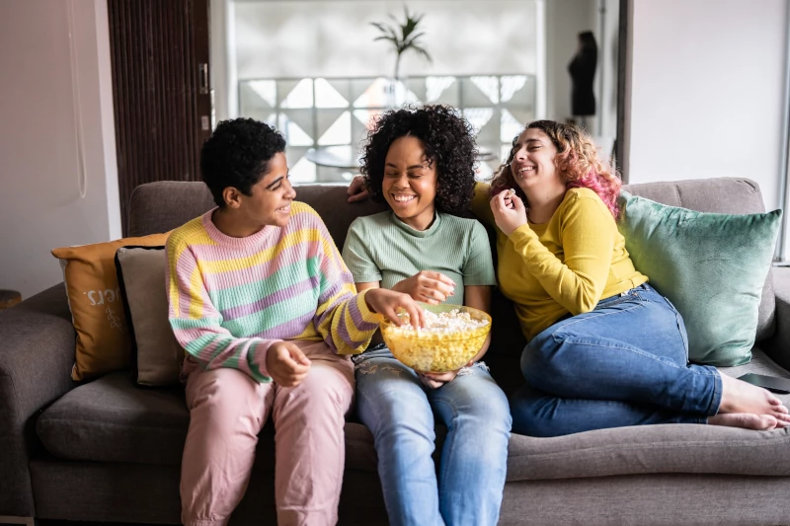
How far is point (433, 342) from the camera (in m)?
1.772
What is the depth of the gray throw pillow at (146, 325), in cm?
204.3
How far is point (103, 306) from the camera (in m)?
2.096
